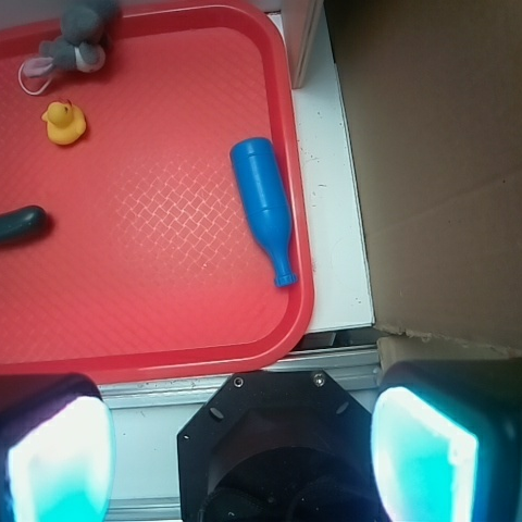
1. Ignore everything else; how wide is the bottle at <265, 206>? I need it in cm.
3.2 cm
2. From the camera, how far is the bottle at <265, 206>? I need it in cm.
26.0 cm
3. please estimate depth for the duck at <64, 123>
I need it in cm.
27.9 cm
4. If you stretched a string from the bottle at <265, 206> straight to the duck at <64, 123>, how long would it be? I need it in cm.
17.3 cm
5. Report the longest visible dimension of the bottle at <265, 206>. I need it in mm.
113 mm
